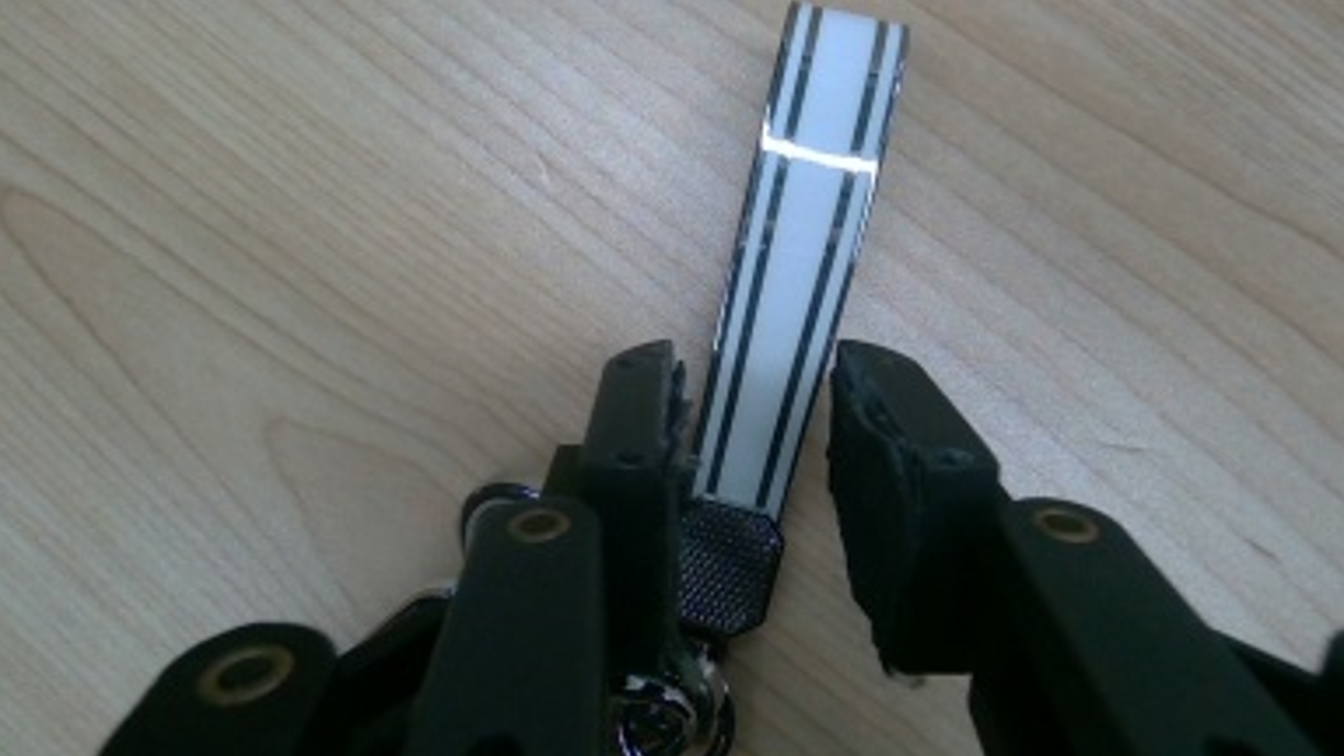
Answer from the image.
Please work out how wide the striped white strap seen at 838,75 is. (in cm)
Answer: 1.5 centimetres
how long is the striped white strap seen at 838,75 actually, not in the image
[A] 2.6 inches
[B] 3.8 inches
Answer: A
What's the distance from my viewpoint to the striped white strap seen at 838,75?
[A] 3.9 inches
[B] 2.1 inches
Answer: A
